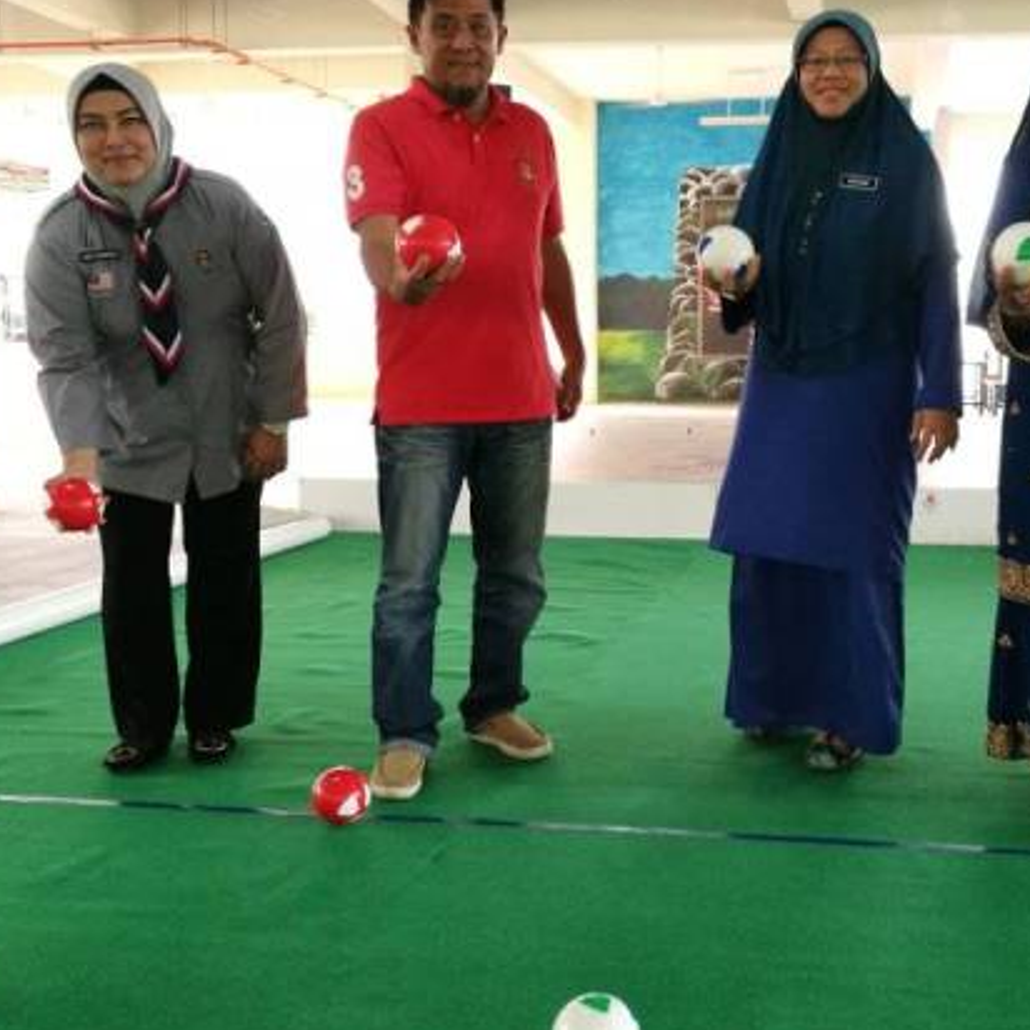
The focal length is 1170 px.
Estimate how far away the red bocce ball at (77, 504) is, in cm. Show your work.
Edge pixels: (46, 504), (103, 504)
Actual size ≈ 11.1 cm
Size in pixels = 103 − 46 = 57 px
Depth = focal length × actual size / size in pixels = 1170 × 11.1 / 57 = 227.8 cm
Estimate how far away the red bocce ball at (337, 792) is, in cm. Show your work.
Edge pixels: (310, 796), (371, 796)
Actual size ≈ 11.8 cm
Size in pixels = 371 − 310 = 61 px
Depth = focal length × actual size / size in pixels = 1170 × 11.8 / 61 = 226.3 cm
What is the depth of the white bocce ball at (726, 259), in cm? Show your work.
Edge pixels: (747, 234), (705, 275)
Actual size ≈ 11.3 cm
Size in pixels = √((747 − 705)² + (275 − 234)²) = 59 px
Depth = focal length × actual size / size in pixels = 1170 × 11.3 / 59 = 224.1 cm
